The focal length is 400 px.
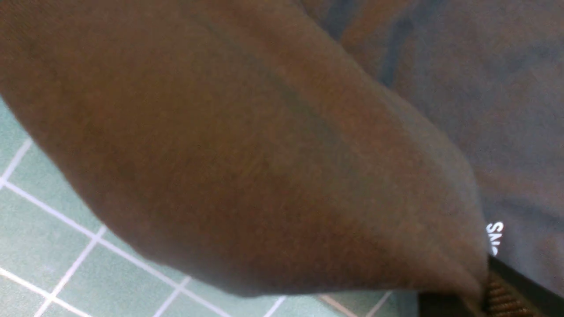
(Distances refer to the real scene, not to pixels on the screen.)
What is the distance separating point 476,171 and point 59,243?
0.208 metres

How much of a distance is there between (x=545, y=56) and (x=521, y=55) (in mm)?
13

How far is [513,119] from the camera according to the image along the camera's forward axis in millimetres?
203

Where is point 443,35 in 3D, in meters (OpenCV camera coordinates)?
(0.073, -0.062, 0.191)

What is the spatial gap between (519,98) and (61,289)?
246 mm

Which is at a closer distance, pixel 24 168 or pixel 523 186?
pixel 24 168

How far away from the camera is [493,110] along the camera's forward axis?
0.660ft

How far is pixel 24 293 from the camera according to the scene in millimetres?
195

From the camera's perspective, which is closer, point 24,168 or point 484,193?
point 24,168

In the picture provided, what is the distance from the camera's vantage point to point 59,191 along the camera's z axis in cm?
18.4

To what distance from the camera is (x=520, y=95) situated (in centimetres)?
20.1

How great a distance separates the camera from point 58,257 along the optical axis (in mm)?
192

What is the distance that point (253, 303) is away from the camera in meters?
0.213

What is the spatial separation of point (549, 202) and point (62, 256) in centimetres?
25.1

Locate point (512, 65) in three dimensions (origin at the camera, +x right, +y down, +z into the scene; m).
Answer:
(0.109, -0.049, 0.197)

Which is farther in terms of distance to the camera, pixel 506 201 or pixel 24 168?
pixel 506 201

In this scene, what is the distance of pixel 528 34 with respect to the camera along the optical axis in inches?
7.64

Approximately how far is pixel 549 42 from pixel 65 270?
0.854 feet

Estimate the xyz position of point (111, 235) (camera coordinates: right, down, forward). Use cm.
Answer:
(-8.6, 3.4, 19.3)

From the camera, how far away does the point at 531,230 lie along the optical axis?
0.218 meters
